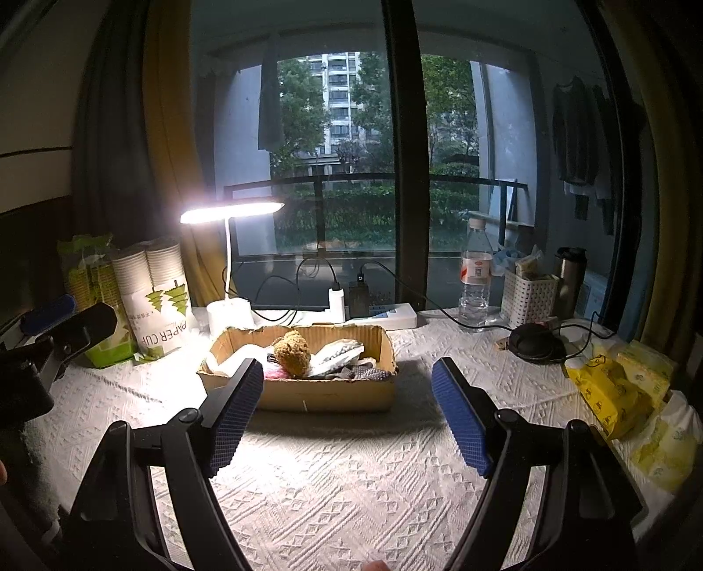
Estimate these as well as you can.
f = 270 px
Tap the lit white desk lamp on its left side, camera view. Does the lit white desk lamp end up closer or farther, relative to the power strip?

Closer

Turn the image a quarter turn anticlockwise: which of the brown plush toy or the lit white desk lamp is then nearer the right-hand edge?

The brown plush toy

Looking through the back of a transparency of this image, is the lit white desk lamp on the left or right of the power strip?

Right

